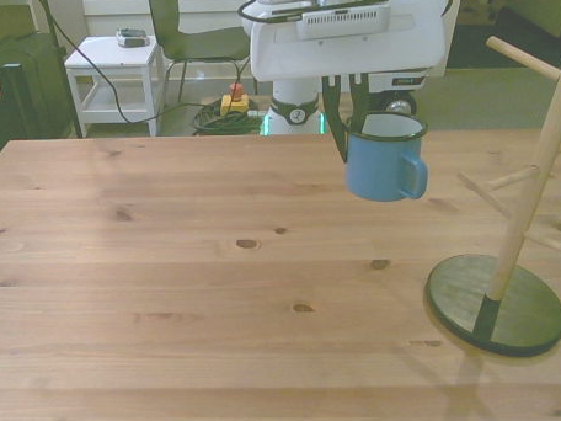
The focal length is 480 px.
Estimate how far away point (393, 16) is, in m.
0.49
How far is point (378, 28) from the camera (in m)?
0.49
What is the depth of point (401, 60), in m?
0.49
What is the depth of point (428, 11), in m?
0.47
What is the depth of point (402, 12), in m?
0.48
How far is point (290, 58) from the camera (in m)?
0.52
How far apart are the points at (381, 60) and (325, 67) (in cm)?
5.7
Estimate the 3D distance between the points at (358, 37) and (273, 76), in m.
0.10
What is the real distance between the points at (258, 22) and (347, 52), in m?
0.10
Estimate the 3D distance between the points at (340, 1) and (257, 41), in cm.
9.2
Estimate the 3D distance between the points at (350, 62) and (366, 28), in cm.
3.6
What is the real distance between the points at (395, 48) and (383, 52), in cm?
1.2
